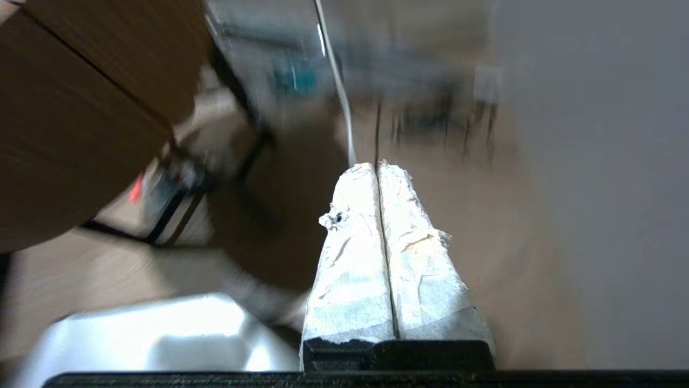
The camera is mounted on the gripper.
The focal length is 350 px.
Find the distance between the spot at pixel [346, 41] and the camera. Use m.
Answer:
Roughly 0.750m.
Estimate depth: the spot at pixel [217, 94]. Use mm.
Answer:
The camera is 885mm from the spot at pixel [217, 94].
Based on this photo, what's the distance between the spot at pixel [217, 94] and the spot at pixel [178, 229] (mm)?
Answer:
353mm or so.
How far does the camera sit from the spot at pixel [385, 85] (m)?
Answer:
Depth: 0.764m.
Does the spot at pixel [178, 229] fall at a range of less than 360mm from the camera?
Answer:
No
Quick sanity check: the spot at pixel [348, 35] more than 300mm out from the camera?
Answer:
Yes
